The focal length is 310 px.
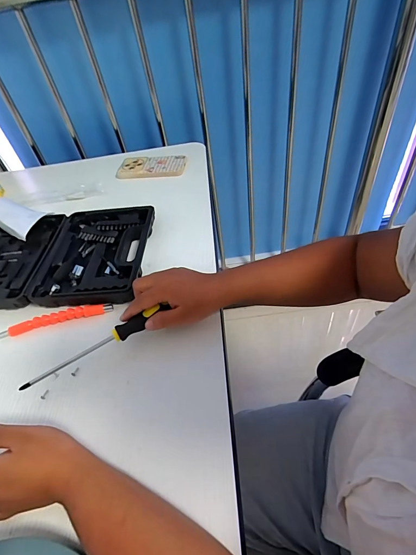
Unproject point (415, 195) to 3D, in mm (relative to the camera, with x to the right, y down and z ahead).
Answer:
(781, -311, 1167)

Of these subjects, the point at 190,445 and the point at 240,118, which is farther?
the point at 240,118

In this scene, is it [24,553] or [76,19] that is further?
[76,19]

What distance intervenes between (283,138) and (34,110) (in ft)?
2.627

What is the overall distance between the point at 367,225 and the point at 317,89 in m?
0.675

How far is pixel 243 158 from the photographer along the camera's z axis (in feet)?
3.860

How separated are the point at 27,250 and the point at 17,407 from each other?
0.988ft

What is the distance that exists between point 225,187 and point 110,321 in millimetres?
929

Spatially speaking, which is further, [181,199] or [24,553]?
[181,199]

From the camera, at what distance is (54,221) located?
0.613 meters

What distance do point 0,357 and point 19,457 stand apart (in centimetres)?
21.5

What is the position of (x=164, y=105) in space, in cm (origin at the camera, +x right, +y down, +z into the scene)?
(-13.1, -51.8, 93.1)

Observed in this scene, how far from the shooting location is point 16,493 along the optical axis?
0.268m

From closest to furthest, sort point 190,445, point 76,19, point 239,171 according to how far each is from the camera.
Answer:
point 190,445 → point 76,19 → point 239,171

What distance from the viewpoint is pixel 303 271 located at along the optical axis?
16.16 inches

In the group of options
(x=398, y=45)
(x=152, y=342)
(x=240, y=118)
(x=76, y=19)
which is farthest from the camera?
(x=240, y=118)

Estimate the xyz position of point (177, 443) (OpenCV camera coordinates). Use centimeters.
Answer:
(-3.4, 18.2, 33.9)

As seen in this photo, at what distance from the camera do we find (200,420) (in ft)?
1.162

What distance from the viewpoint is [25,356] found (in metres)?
0.431

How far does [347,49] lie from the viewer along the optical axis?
829 millimetres

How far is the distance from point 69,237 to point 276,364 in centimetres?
97.7

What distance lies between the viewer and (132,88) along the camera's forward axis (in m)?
0.862

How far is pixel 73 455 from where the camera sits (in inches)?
11.19
